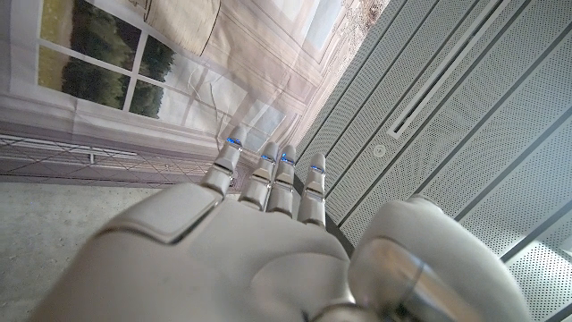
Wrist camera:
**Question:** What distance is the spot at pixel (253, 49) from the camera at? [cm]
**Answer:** Around 46.3 cm.

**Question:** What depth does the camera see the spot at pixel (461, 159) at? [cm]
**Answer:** 100.6 cm.

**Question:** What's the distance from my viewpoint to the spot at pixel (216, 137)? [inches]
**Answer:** 24.4 in.

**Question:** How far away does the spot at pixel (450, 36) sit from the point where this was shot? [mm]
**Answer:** Estimated at 1120 mm.

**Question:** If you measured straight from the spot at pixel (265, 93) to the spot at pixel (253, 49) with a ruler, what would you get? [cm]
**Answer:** Close to 10.9 cm.

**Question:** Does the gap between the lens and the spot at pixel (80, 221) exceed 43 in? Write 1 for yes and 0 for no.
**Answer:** 0

